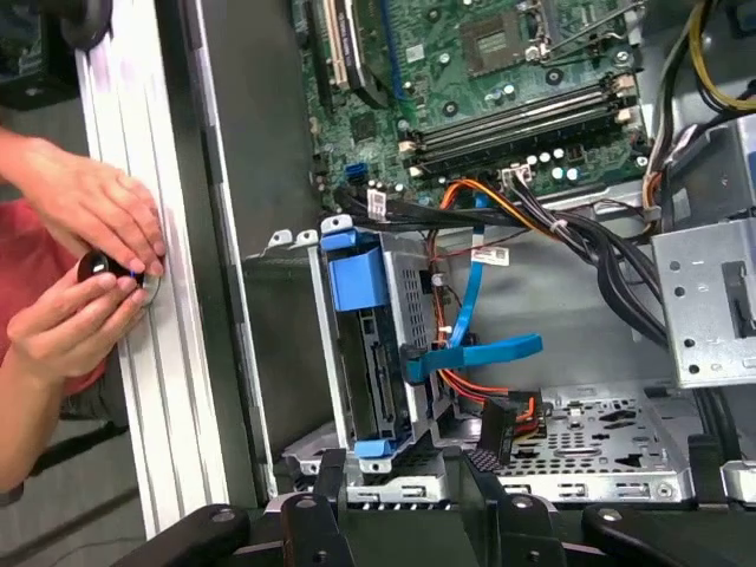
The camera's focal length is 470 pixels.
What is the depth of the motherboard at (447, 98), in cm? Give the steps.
Actual size ≈ 24.8 cm
Edges: (307, 106), (635, 89)
Apparent size = √((635 - 307)² + (106 - 89)²) = 328 px
Distance from the camera = focal length × actual size / apparent size = 470 × 24.8 / 328 = 35.5 cm
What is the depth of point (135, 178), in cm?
50.4
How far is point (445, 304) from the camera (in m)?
0.32
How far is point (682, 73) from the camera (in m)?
0.30
